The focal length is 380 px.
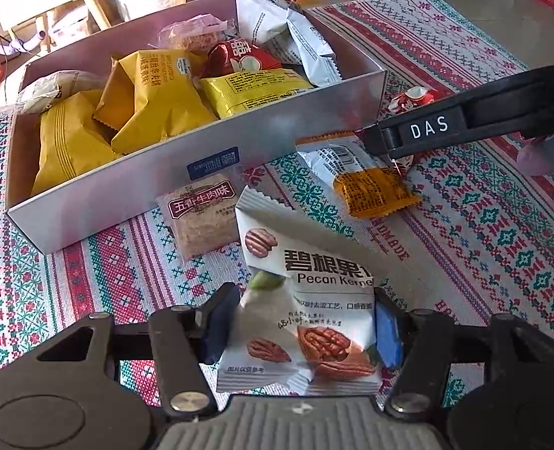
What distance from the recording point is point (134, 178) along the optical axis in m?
0.198

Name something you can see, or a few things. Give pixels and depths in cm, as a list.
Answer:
- beige beef-flavour packet (203, 215): 19.2 cm
- box (193, 169): 21.3 cm
- white pecan kernel packet (308, 305): 13.2 cm

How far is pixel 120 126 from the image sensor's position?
240mm

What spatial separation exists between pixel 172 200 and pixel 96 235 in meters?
0.064

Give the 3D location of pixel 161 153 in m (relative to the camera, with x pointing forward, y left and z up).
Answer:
(0.195, 0.063, 0.038)

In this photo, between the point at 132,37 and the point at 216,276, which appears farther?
the point at 132,37

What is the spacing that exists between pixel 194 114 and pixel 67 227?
0.105 metres

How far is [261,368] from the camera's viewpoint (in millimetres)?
127

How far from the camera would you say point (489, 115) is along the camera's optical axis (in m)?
0.116

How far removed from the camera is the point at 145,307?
19.0 cm

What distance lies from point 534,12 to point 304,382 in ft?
6.422

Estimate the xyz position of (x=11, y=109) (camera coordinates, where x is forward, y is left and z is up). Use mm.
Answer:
(303, 278, 114)

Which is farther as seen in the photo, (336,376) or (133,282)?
(133,282)

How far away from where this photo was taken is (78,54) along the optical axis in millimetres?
290

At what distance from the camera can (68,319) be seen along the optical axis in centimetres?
18.7

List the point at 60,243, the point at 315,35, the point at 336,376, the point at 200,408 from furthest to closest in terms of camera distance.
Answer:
the point at 315,35 → the point at 60,243 → the point at 336,376 → the point at 200,408

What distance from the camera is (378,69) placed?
0.230m

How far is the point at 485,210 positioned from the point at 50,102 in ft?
1.012
